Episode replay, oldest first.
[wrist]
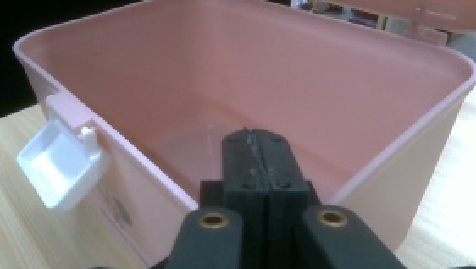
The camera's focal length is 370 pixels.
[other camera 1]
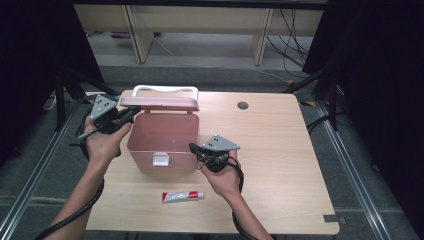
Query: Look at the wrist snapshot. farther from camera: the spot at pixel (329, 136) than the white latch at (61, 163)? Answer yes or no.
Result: yes
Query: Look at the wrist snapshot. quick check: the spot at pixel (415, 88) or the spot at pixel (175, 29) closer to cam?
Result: the spot at pixel (415, 88)
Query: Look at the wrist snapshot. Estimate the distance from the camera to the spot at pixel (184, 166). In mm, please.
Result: approximately 311 mm
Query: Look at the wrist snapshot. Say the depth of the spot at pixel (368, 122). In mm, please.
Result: approximately 243 mm
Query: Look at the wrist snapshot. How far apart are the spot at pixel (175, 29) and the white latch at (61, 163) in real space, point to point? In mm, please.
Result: approximately 180 mm
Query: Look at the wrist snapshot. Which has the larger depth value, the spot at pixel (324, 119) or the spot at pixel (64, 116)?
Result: the spot at pixel (324, 119)
